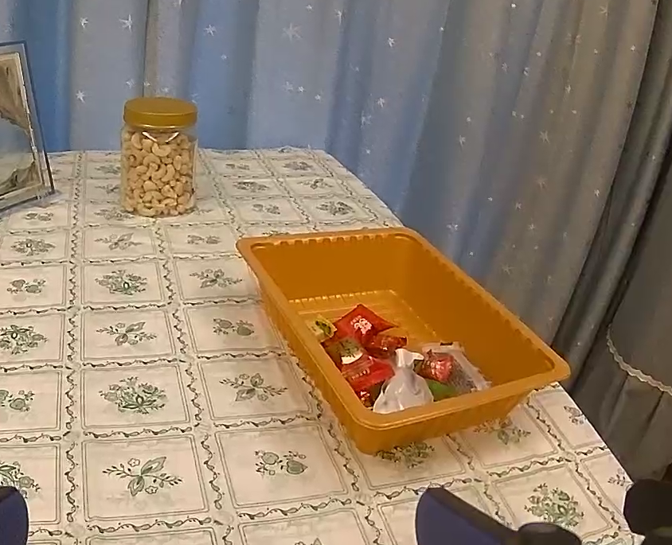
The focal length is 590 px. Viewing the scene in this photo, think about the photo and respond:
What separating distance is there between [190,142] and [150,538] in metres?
0.520

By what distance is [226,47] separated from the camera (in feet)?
3.305

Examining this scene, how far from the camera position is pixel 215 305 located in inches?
22.85

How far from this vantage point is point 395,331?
605mm

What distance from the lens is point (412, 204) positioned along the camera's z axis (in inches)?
51.42

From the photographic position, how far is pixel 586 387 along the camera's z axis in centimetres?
153.7

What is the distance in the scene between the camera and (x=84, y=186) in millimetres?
787

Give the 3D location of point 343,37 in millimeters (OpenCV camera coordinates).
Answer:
(27, -425, 1024)

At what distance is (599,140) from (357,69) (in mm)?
639

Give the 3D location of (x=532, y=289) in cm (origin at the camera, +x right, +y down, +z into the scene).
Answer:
(53.3, 3.3, 155.3)

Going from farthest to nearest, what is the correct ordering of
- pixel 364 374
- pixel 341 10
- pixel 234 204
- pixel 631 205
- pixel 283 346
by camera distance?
pixel 631 205 > pixel 341 10 > pixel 234 204 > pixel 283 346 > pixel 364 374

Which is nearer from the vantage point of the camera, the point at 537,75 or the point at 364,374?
the point at 364,374

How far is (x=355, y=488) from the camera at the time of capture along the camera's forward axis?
0.409 metres

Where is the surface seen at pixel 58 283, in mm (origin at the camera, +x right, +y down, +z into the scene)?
(-282, 7, 564)

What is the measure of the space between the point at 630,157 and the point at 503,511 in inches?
48.75

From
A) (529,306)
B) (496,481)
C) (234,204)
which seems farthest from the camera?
(529,306)

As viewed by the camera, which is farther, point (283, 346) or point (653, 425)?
point (653, 425)

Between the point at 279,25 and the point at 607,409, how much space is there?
1.213 meters

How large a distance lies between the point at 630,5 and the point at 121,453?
1.396 m

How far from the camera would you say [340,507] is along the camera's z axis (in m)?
0.392

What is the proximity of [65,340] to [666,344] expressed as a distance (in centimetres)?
135.6

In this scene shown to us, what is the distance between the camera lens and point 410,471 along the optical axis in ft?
1.424

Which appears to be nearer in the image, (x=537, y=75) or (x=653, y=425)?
(x=537, y=75)
